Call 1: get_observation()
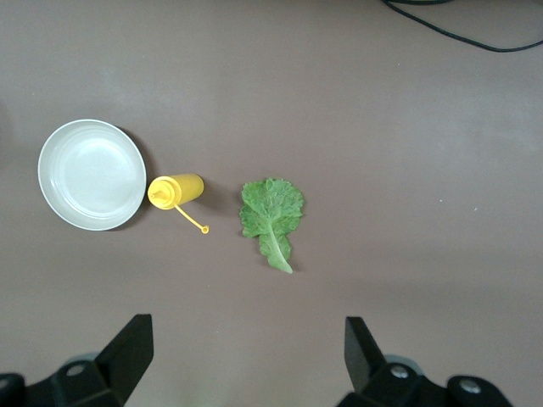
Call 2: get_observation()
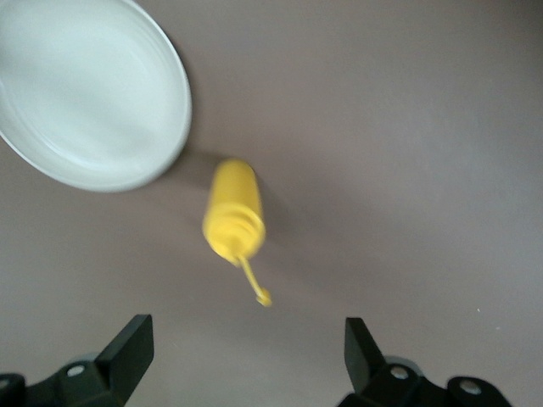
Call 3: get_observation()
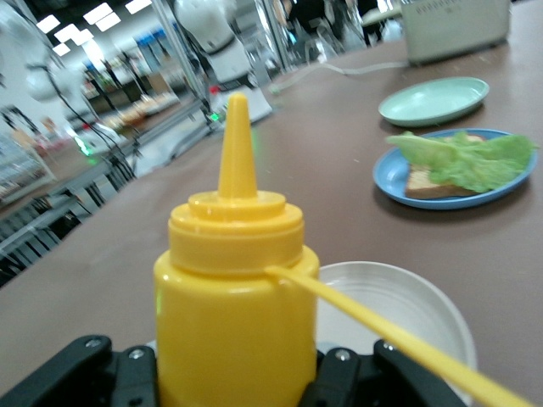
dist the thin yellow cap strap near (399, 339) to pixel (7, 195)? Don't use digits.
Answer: One hundred sixty-four centimetres.
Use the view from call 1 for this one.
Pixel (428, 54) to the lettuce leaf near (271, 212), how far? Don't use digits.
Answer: Thirty-eight centimetres.
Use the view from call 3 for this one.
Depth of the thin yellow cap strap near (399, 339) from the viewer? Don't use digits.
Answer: Seven centimetres.
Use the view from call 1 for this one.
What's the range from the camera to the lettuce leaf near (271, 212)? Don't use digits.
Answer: Fifty-nine centimetres.
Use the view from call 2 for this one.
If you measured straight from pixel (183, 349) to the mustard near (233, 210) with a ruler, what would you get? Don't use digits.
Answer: Thirty-three centimetres.
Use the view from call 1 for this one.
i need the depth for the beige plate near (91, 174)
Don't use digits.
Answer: Sixty centimetres.
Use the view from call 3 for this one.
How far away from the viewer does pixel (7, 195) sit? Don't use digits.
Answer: One hundred thirty centimetres.
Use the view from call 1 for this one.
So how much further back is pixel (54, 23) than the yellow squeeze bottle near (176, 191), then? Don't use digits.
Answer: Nine centimetres.
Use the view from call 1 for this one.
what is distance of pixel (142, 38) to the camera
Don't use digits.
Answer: Fifty-seven centimetres.
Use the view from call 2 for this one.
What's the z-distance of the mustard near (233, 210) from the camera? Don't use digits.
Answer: Twenty-nine centimetres.
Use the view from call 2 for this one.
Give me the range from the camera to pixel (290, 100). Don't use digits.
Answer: Thirty-seven centimetres.
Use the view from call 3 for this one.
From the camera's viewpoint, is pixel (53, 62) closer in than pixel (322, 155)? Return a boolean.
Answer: False
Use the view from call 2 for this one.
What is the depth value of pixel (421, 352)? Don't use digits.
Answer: Fifty-seven centimetres.
